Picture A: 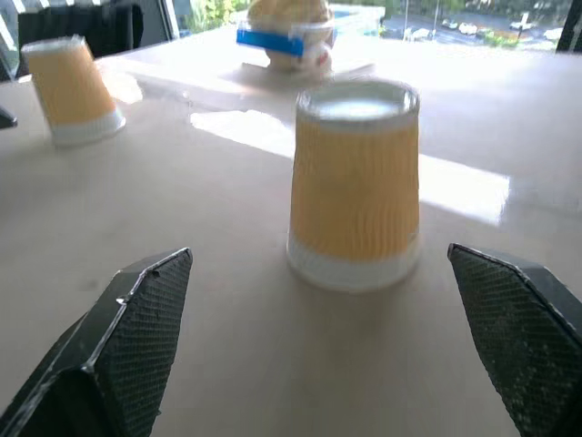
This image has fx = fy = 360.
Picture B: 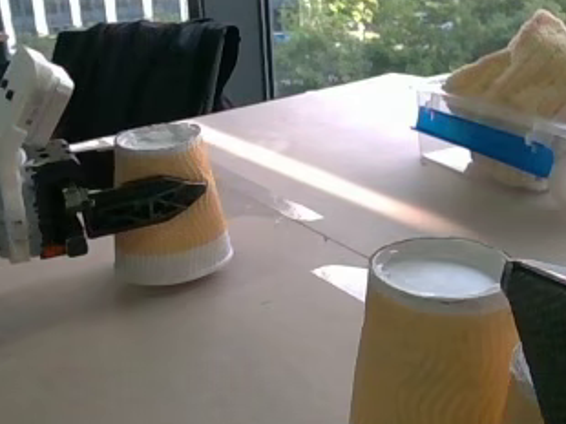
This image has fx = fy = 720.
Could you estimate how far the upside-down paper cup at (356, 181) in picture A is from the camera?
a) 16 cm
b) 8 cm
a
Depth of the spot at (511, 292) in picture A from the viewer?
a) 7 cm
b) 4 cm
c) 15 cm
a
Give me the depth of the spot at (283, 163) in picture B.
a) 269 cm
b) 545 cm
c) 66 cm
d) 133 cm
c
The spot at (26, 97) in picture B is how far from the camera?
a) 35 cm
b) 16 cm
a
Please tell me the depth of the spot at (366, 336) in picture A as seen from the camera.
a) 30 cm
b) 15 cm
b
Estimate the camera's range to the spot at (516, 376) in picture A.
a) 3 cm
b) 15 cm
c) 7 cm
c
